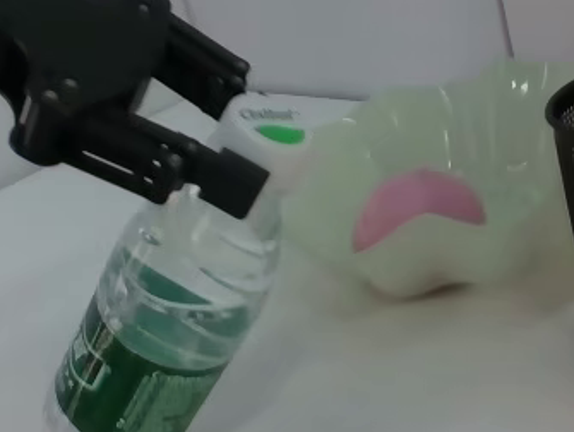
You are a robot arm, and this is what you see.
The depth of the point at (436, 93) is 25.2 inches.
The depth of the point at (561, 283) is 19.1 inches.
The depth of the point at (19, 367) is 22.6 inches.
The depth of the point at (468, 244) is 18.1 inches.
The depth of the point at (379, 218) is 19.8 inches.
